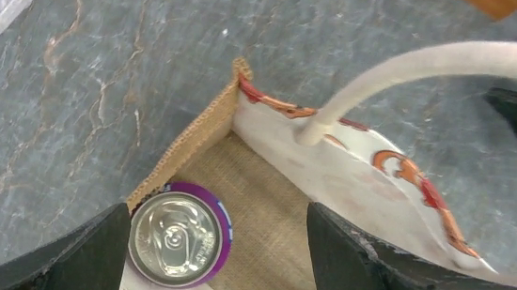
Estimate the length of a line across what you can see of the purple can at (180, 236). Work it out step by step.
Real size ≈ 6.1 cm
Edges: (175, 287), (187, 183)
Size in the image = √((187 - 175)² + (287 - 183)²) = 105 px
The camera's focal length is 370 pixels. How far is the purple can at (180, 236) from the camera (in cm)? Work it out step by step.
Depth = focal length × real size / size in the image = 370 × 6.1 / 105 = 21.5 cm
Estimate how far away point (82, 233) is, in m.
0.108
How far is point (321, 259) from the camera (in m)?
0.123
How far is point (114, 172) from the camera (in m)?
0.328
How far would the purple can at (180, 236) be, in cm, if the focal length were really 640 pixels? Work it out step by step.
Depth = focal length × real size / size in the image = 640 × 6.1 / 105 = 37.2 cm
